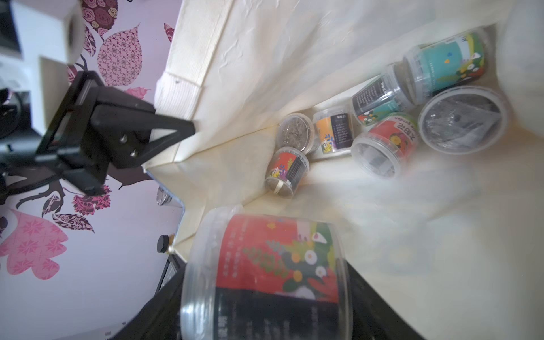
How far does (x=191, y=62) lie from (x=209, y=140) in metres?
0.10

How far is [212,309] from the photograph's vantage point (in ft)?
0.21

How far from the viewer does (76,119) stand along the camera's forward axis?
15.9 centimetres

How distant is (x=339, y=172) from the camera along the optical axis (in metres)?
0.34

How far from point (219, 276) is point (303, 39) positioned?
206 mm

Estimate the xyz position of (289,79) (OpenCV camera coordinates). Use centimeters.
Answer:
(3.1, -10.4, 24.7)

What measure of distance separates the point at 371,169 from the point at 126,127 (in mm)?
293

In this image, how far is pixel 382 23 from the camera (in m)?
0.20

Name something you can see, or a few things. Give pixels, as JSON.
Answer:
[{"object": "red-labelled seed jar", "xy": [274, 250]}]

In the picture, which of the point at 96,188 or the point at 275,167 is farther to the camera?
the point at 275,167

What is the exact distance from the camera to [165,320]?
2.63 inches

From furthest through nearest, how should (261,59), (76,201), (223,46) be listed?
(76,201), (261,59), (223,46)

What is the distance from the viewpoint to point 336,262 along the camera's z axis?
71mm

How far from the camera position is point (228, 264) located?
70 millimetres

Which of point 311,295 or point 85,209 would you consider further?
point 85,209

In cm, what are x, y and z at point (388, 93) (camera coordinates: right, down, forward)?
(15.9, -8.7, 24.6)

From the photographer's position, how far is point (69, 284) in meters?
0.54

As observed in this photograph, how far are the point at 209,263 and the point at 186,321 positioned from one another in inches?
0.71
